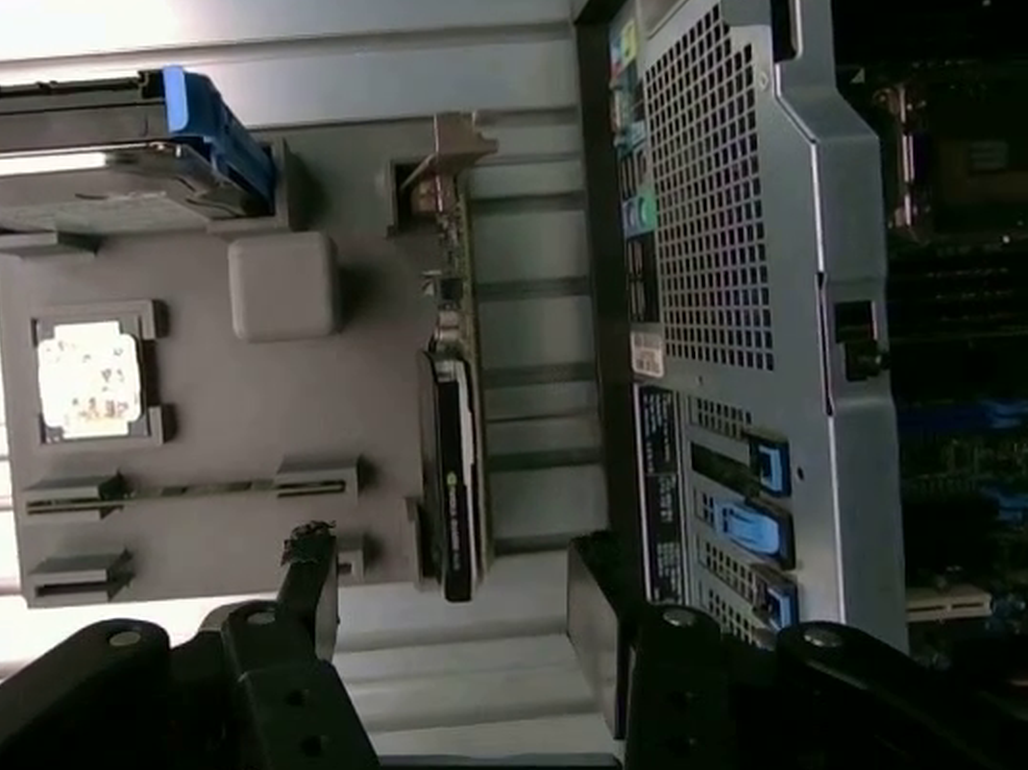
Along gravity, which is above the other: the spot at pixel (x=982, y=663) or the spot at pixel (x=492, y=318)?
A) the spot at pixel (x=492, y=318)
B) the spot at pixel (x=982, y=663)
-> B
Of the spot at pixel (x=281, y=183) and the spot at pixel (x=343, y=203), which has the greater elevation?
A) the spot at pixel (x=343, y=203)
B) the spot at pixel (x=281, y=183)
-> B
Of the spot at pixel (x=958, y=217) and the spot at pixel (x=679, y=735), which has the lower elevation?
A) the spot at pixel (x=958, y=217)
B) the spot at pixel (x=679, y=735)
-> A
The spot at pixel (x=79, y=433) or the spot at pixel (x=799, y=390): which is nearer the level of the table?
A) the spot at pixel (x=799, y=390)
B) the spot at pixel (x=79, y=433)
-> B
